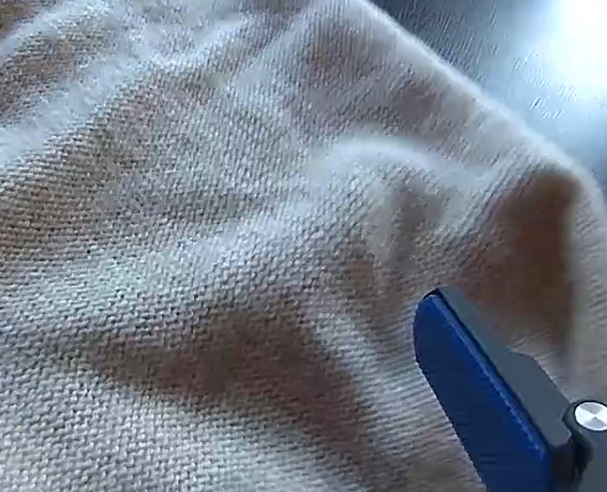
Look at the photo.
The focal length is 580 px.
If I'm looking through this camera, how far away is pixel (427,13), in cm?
The depth is 26.2 centimetres.

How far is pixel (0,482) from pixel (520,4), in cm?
It's about 34.1 centimetres.

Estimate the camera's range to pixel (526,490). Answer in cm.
7.7 centimetres, roughly.

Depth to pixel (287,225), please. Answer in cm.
Maybe 14.8 centimetres.

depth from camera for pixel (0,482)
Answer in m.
Close to 0.093 metres.

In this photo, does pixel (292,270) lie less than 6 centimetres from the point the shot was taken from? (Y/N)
N

